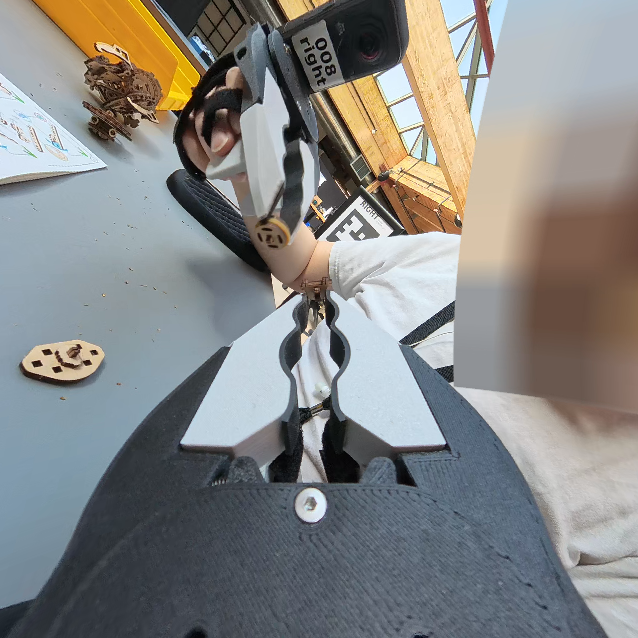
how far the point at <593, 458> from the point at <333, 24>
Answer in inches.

15.2

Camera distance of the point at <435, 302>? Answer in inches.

13.0

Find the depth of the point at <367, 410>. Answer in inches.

2.8

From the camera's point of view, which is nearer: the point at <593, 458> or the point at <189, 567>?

point at <189, 567>

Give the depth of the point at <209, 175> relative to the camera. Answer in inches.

6.9

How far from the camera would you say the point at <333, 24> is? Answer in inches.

7.2

